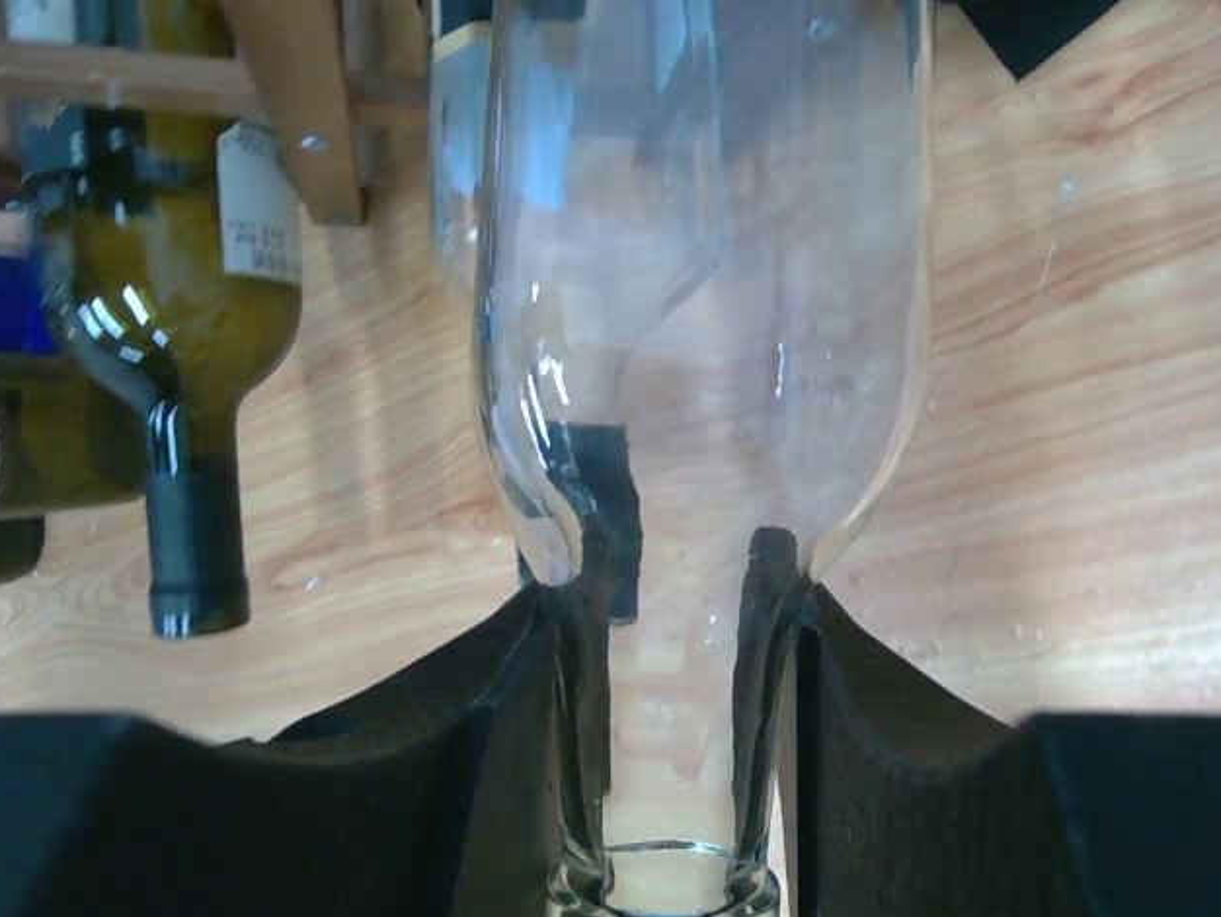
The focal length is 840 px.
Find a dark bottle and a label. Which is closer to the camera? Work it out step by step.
Dark bottle: at (20, 447), depth ≈ 34.3 cm
Label: at (256, 186), depth ≈ 25.7 cm
Compare the depths: 25.7 < 34.3
Answer: label
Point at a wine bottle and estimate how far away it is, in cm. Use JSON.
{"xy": [162, 199], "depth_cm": 24.3}
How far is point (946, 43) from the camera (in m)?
0.244
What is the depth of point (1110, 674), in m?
0.239
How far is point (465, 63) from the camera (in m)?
0.175
